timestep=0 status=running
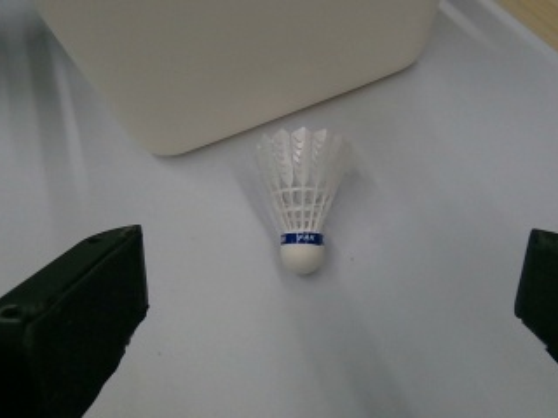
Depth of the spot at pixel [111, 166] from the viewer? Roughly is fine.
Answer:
roughly 11 in
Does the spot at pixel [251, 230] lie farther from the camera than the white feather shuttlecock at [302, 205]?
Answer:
yes
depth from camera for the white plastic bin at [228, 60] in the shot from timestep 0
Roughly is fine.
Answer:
roughly 9 in
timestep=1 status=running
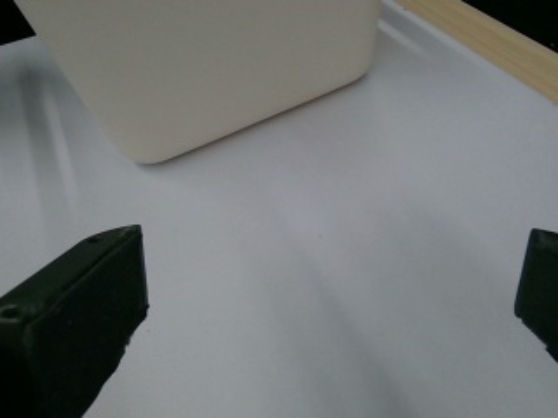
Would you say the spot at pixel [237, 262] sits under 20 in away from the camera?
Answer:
yes
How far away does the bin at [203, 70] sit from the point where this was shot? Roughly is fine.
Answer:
roughly 10 in
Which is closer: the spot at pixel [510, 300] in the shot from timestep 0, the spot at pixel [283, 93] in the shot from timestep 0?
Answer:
the spot at pixel [510, 300] in the shot from timestep 0
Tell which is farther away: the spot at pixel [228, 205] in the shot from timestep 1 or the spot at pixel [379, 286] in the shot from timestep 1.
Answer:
the spot at pixel [228, 205] in the shot from timestep 1
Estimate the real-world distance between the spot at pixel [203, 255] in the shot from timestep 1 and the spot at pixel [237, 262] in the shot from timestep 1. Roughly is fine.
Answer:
roughly 1 in
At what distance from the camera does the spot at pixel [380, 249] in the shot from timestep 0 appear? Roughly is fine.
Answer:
roughly 9 in
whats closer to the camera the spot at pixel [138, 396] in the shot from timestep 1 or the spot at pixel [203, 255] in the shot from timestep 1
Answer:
the spot at pixel [138, 396] in the shot from timestep 1
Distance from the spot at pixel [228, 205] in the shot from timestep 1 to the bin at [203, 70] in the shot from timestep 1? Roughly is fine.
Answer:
roughly 4 in
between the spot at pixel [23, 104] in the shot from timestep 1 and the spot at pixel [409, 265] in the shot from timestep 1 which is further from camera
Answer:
the spot at pixel [23, 104] in the shot from timestep 1
